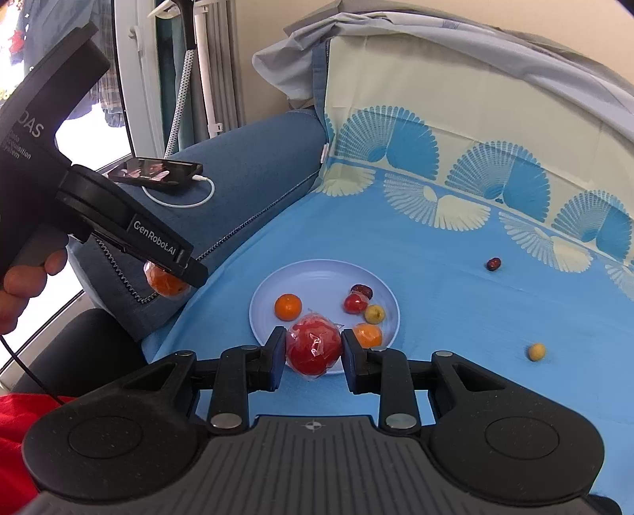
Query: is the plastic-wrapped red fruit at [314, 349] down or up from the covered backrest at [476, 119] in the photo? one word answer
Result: Down
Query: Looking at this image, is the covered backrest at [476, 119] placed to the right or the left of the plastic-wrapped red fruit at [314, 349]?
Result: Right
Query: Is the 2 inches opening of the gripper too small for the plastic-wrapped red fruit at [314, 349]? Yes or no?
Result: No
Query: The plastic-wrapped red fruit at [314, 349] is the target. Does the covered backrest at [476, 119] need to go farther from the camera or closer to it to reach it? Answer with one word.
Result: Closer
